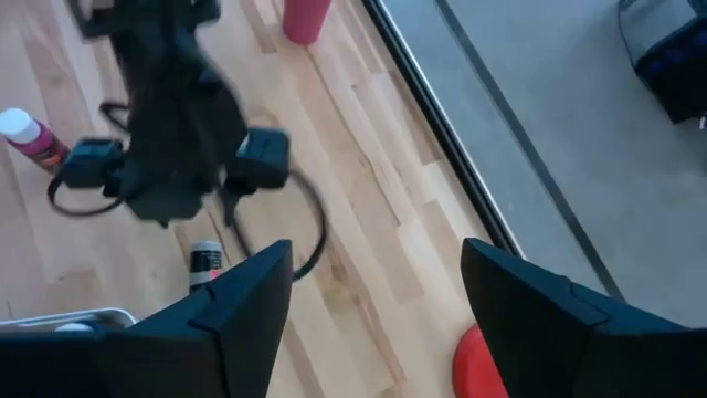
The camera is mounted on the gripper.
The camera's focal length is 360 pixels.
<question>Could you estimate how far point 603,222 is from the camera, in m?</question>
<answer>Point 603,222 appears at a camera distance of 1.754 meters.</answer>
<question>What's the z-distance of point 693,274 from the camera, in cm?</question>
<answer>Looking through the camera, point 693,274 is about 179.3 centimeters away.</answer>
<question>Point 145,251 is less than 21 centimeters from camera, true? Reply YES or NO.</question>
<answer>NO</answer>
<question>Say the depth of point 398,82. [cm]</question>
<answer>The z-distance from the camera to point 398,82 is 59.7 centimeters.</answer>
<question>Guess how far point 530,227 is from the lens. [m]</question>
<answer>The camera sees point 530,227 at a depth of 1.624 meters.</answer>
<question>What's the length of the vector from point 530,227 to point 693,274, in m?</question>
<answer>The direct distance between point 530,227 and point 693,274 works out to 0.957 meters.</answer>
